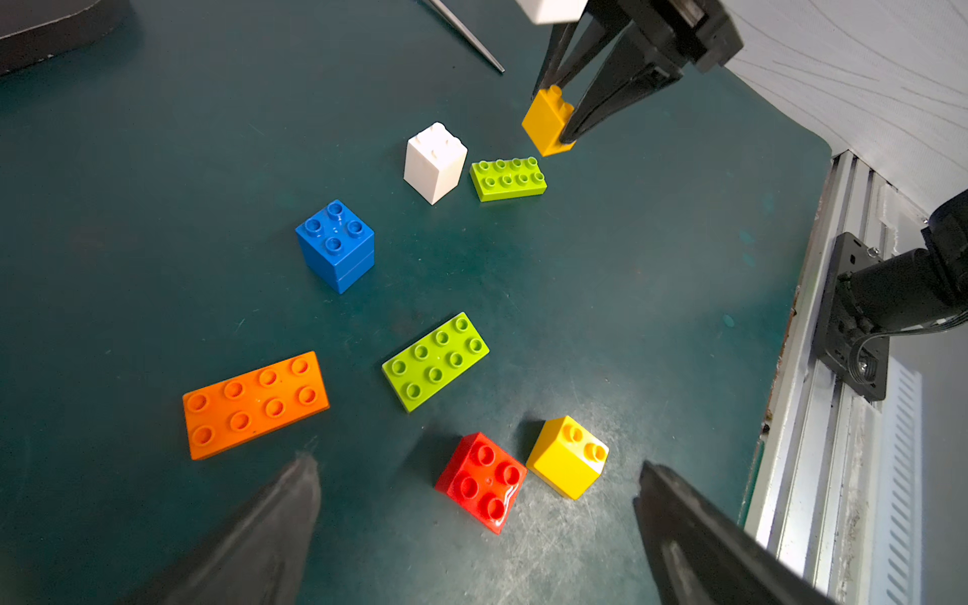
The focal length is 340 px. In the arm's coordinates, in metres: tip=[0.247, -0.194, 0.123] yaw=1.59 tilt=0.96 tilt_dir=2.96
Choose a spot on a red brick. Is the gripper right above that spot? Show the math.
Red brick: at (481, 481)
Where the gripper would land: (427, 481)
Error right in the image ≈ 0.021 m
Error up in the image ≈ 0.001 m
Image right, in the arm's axes = (cos(yaw), sin(yaw)) = (cos(1.59), sin(1.59)) = (-0.019, 1.000)
Image up, in the arm's axes = (-sin(yaw), cos(yaw)) = (-1.000, -0.019)
Move = error right × image right + error up × image up = 0.021 × (-0.019, 1.000) + 0.001 × (-1.000, -0.019) = (-0.001, 0.021) m
Goal = tip + move = (0.247, -0.194) + (-0.001, 0.021) = (0.246, -0.173) m
Distance to move = √((-0.001)² + 0.021²) = 0.021 m
Lined up (within 0.02 m)? 0.021 ≥ 0.02, so no
